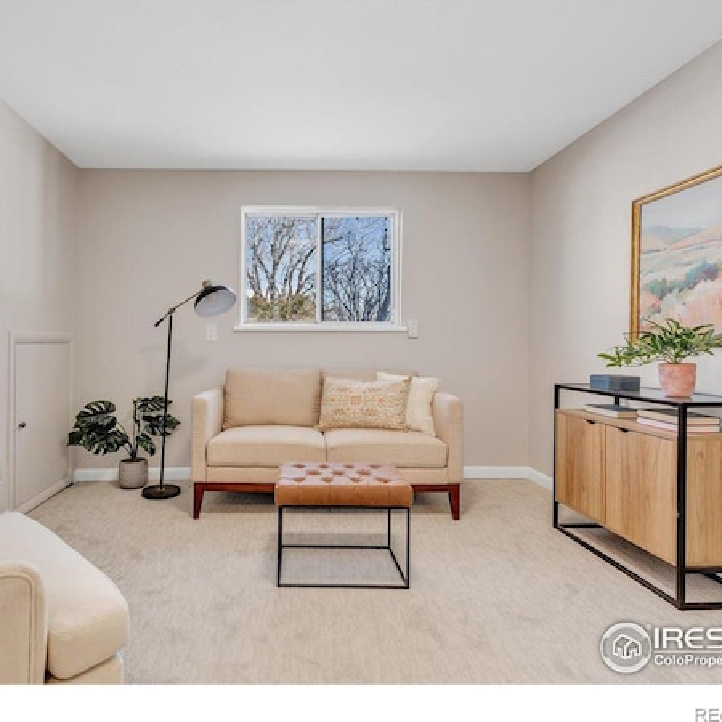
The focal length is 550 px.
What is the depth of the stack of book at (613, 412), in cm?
270.9
